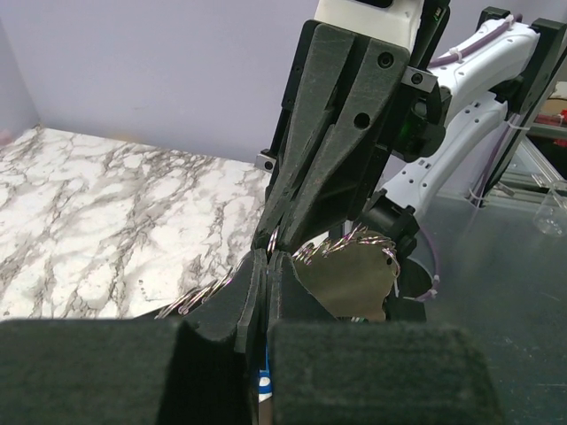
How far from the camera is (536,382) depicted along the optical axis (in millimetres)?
464

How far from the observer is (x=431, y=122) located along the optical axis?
0.30 metres

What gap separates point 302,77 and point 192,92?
2.068 ft

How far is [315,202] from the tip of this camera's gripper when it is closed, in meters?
0.04

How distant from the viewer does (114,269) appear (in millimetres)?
525

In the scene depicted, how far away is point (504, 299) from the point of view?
1.857 ft

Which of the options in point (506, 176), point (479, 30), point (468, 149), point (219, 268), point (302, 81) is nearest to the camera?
point (302, 81)

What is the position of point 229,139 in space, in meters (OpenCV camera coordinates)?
(-0.132, -0.177, 0.797)

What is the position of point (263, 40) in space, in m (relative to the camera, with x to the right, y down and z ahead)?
(-0.044, -0.337, 0.659)

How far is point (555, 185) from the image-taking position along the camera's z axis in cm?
87.5

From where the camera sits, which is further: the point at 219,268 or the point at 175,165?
the point at 175,165

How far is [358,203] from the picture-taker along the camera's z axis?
0.683 ft

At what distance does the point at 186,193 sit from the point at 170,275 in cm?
20.7

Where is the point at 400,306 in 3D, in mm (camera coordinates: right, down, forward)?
(174, 138, 531)

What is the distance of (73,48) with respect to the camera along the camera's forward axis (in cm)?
71.4

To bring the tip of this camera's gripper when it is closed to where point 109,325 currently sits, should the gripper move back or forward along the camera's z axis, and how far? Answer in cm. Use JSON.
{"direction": "back", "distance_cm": 11.5}

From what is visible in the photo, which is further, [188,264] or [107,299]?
[188,264]

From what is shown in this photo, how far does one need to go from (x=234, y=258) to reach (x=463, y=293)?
0.38m

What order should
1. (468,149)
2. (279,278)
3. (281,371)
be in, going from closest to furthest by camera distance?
(281,371), (279,278), (468,149)

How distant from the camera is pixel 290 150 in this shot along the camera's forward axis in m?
0.17

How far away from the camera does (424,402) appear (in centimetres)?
2.9

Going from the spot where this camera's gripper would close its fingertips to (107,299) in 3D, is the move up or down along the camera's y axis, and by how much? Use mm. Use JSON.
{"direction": "down", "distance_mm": 98}

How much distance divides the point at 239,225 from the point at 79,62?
50.5 centimetres

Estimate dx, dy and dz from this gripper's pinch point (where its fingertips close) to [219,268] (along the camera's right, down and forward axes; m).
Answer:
(-0.100, 0.064, 0.402)

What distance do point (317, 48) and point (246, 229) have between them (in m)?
0.47

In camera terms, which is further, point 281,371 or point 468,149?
point 468,149

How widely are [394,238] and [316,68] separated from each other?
33.0cm
